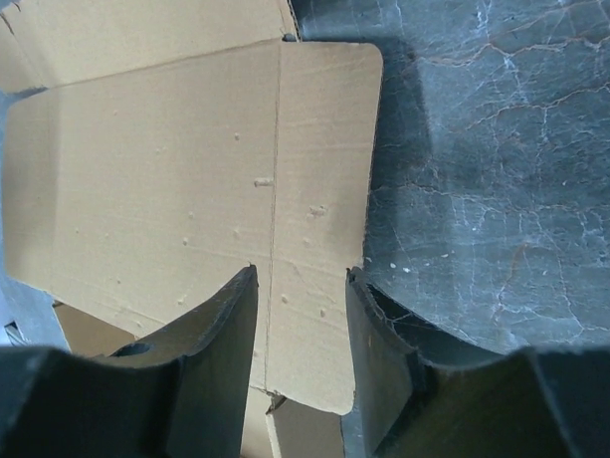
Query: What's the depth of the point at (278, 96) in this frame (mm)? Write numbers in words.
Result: One hundred eighty-six millimetres.
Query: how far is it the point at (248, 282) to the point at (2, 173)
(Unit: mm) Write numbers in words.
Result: Three hundred eighty-two millimetres.
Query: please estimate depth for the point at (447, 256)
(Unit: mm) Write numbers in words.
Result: One hundred eighty-four millimetres.
